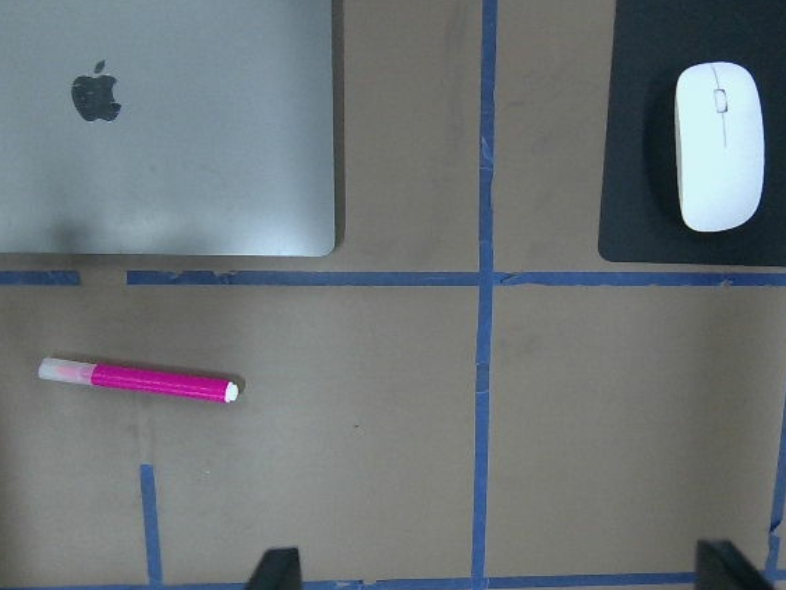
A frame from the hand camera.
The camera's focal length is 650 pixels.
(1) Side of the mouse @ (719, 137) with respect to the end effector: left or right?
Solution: Right
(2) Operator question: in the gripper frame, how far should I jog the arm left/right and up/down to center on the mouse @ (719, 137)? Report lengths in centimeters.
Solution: 17.0 cm to the right; 15.2 cm up
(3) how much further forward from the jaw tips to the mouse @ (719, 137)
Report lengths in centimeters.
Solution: 29.1 cm
